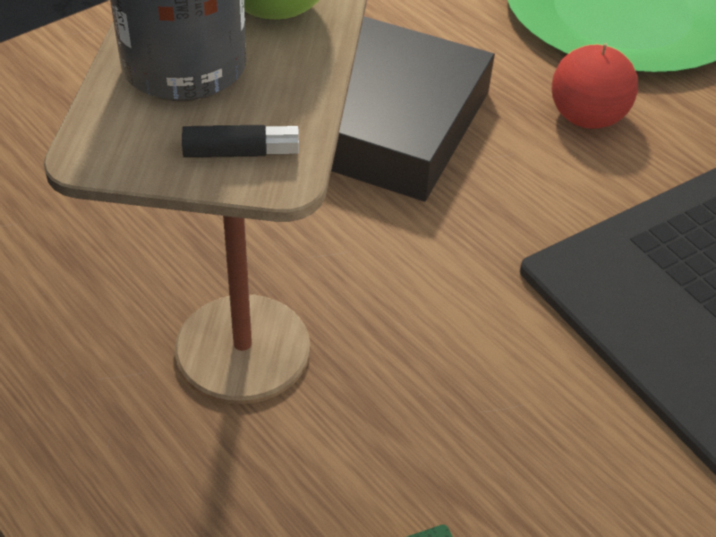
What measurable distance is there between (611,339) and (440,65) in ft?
0.935

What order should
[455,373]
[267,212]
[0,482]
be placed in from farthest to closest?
[455,373] > [0,482] > [267,212]

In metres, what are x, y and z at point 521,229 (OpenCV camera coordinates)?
(0.125, -0.030, 0.789)

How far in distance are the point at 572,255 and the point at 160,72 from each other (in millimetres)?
380

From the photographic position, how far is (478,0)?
1000 mm

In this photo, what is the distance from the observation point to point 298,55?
0.530 m

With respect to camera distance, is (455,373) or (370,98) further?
(370,98)

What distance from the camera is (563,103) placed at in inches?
33.38

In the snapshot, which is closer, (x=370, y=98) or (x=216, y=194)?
(x=216, y=194)

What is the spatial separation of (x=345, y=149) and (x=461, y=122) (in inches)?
4.04

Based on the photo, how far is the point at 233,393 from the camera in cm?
66.6

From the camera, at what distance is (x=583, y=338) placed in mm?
715

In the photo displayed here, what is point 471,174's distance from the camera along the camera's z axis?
829 millimetres

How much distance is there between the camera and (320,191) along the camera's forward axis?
0.462 m

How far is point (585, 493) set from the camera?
63.5 centimetres

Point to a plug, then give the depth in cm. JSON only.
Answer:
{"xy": [238, 140], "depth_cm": 46.7}

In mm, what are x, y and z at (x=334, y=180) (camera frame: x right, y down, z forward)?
(-19, -70, 818)

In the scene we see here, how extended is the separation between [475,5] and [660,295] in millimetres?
392
